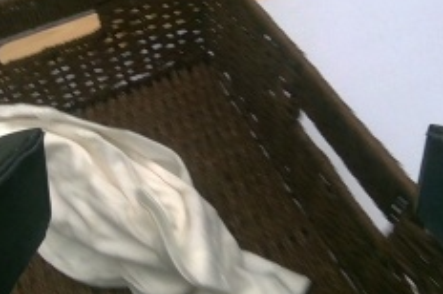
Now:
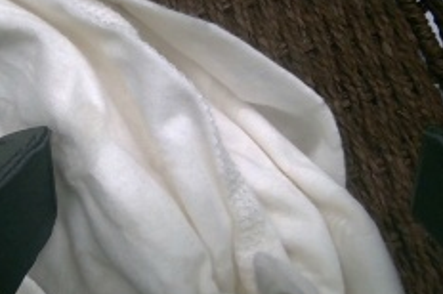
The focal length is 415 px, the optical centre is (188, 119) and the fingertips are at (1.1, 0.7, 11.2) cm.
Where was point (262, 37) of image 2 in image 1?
[172, 137]
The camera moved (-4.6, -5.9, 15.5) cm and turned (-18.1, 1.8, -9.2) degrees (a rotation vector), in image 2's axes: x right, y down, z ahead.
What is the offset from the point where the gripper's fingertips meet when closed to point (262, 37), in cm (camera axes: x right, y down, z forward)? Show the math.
In image 1: (172, 137)
Lens distortion: small
Corrected for the turn = (172, 137) rotated by (18.1, -1.8, 9.2) degrees = (166, -1)
Parallax in x = 166 - 262 = -96 px
Pixels from centre = 166 - 188 = -22 px
Depth = (focal length * move right - pixels from centre * move ahead) / parallax = (415 * (-4.6) - (-22) * 15.5) / (-96) = (-1909 - (-341)) / (-96) = -1568 / (-96) = 16.3 cm
Right of the camera = (x - centre x) * depth / focal length = (262 - 188) * 16.3 / 415 = 2.9 cm
Down from the camera = (y - centre y) * depth / focal length = (37 - 119) * 16.3 / 415 = -3.2 cm
From the fingertips = (right, down, depth) - fingertips = (2.9, -3.2, 16.3) - (1.1, 0.7, 11.2) = (1.8, -3.9, 5.1) cm
If I closed now, would that point be between the fingertips? no
